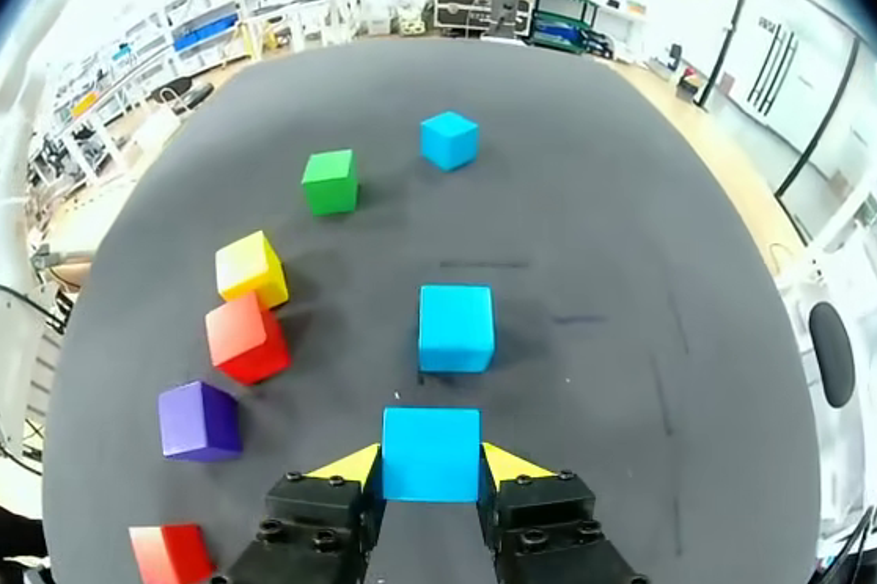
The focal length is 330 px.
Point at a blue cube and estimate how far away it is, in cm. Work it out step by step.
Location: (429, 448)
Edges: (382, 455), (480, 455)
Size in the image = 480 - 382 = 98 px
True size ~ 2.9 cm
Distance = focal length * true size / size in the image = 330 * 2.9 / 98 = 9.8 cm
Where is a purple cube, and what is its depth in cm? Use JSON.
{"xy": [200, 429], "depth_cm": 10.7}
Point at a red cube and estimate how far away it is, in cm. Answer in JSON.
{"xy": [249, 350], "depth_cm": 12.6}
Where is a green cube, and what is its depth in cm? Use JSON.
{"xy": [329, 175], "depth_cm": 17.5}
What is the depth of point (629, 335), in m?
0.168
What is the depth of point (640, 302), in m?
0.178
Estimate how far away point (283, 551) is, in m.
0.052
